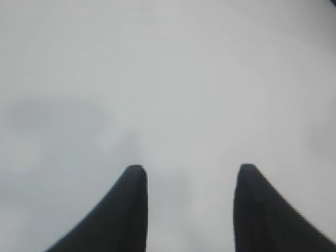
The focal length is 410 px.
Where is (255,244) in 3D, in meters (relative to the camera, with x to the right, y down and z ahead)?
(0.019, 0.026, 0.092)

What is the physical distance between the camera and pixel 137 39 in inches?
18.91

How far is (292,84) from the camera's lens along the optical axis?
414mm

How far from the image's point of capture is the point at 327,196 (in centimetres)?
34.9

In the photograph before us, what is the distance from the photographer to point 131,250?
97mm

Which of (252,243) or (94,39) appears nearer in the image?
(252,243)

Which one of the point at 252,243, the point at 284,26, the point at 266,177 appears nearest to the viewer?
the point at 252,243

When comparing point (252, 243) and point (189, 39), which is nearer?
point (252, 243)

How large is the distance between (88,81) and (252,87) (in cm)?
18.1

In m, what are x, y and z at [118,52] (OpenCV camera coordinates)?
(-0.058, -0.087, 0.474)

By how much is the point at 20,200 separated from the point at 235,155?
204 mm

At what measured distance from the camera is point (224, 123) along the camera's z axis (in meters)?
0.402

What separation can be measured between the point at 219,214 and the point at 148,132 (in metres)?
0.108

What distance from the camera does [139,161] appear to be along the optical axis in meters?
0.394

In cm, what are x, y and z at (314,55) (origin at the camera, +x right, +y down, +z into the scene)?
(15.8, -7.5, 42.8)

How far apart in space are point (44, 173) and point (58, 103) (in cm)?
8.2

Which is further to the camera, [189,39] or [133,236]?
[189,39]

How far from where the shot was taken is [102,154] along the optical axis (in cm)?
40.4

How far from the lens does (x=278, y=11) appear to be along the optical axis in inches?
18.52

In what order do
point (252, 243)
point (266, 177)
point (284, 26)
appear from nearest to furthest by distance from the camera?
point (252, 243), point (266, 177), point (284, 26)

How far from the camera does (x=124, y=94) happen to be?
0.440 metres

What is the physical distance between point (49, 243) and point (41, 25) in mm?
283

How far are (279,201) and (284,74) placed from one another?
35.0 cm
